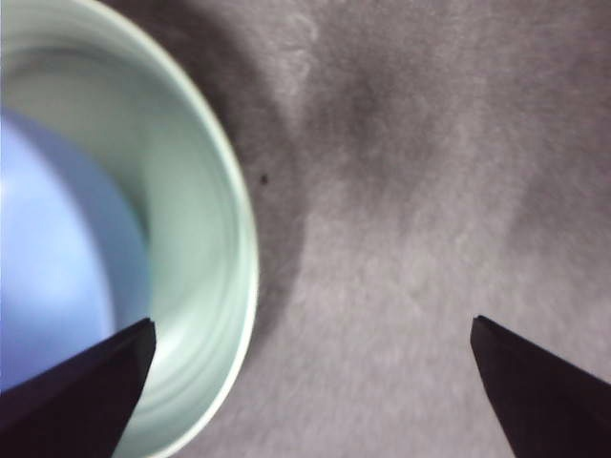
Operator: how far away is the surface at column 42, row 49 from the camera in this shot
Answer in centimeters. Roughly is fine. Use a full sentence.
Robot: From the viewpoint of this photo, the surface at column 42, row 49 is 18 cm away.
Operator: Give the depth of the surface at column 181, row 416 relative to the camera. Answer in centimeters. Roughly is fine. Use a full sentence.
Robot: From the viewpoint of this photo, the surface at column 181, row 416 is 18 cm away.
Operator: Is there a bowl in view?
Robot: Yes
